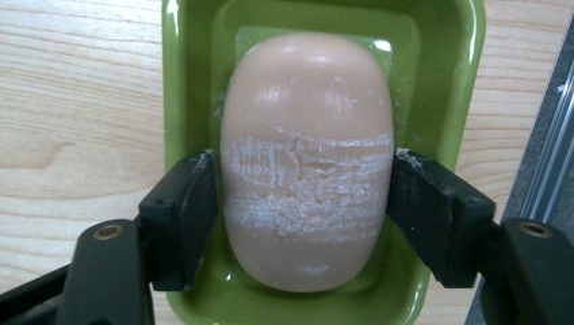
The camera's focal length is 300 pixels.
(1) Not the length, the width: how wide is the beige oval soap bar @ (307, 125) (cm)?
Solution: 4.5 cm
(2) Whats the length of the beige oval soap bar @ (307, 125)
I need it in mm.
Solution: 69 mm
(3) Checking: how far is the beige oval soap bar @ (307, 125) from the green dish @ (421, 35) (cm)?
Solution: 5.3 cm
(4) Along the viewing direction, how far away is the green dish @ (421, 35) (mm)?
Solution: 92 mm
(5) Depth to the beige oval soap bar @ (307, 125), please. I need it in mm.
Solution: 71 mm
